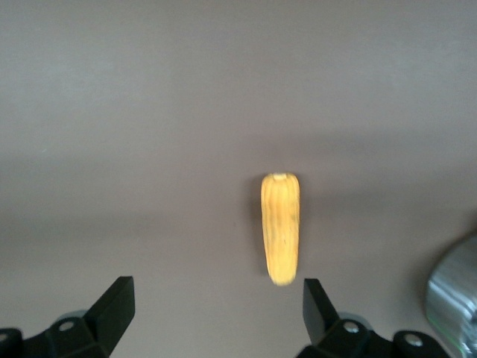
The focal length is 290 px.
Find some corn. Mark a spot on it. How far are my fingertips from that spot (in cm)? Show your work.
Where the fingertips would meet: at (221, 285), depth ~ 16.4 cm
Corn: at (280, 227), depth ~ 36.4 cm
Ahead = object depth - fingertip depth = 36.4 - 16.4 = 20.0 cm
Right of the fingertips ~ 6.2 cm
Down from the fingertips ~ 0.0 cm
Straight-line distance = sqrt(ahead**2 + right**2 + down**2) = sqrt(20.0**2 + 6.2**2 + 0.0**2) = 20.9 cm
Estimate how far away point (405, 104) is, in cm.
37.3
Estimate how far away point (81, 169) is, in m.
0.382
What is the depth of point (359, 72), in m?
0.362
